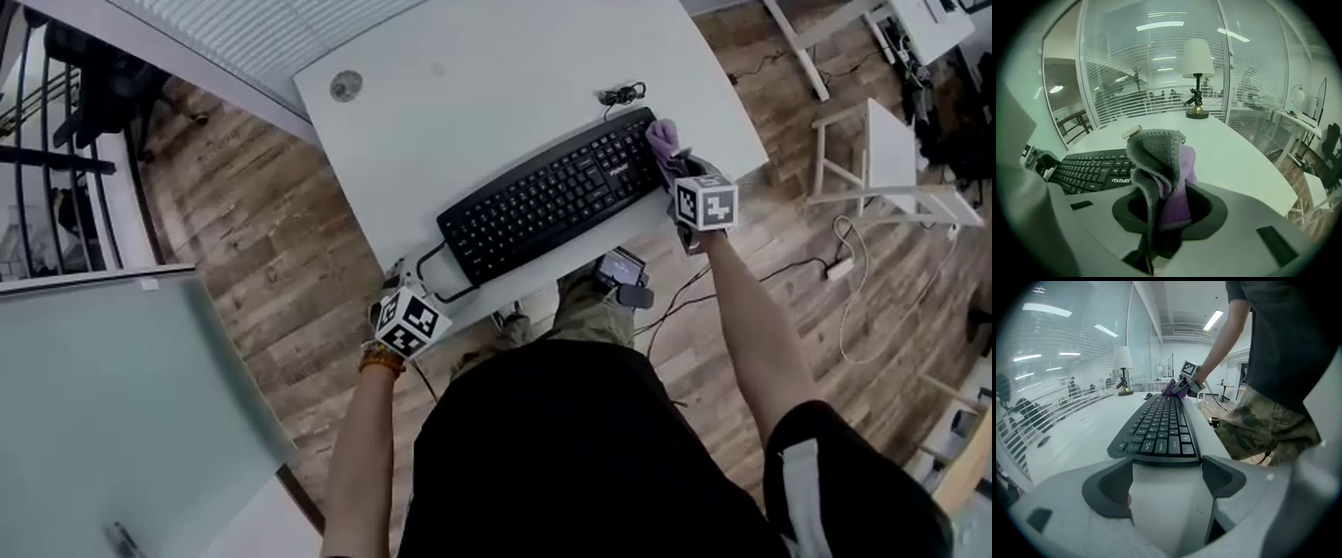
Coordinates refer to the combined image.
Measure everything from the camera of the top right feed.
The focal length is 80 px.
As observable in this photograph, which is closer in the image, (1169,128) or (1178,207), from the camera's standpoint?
(1178,207)

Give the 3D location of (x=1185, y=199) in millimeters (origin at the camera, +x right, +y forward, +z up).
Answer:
(16, 73, -64)

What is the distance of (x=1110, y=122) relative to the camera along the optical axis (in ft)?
1.773

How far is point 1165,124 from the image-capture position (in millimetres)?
372

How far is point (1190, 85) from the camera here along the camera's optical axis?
471mm

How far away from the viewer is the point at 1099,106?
498 mm

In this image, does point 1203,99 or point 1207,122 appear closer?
point 1207,122

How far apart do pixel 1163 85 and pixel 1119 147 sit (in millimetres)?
454

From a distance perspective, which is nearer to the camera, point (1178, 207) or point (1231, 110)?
point (1178, 207)

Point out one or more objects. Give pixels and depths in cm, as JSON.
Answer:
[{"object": "cloth", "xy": [1161, 178], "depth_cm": 7.0}, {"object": "table lamp", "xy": [1198, 70], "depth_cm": 26.7}]

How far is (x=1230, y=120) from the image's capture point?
23.31 inches

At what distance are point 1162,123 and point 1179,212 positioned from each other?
362 millimetres

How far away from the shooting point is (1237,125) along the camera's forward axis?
2.017 feet

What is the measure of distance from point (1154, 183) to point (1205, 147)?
0.560 feet

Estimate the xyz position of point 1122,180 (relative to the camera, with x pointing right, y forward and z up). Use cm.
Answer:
(-8.4, 12.2, -7.2)

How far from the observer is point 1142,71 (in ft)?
1.379

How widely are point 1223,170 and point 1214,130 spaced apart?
0.585 feet

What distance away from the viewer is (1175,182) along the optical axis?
0.071m
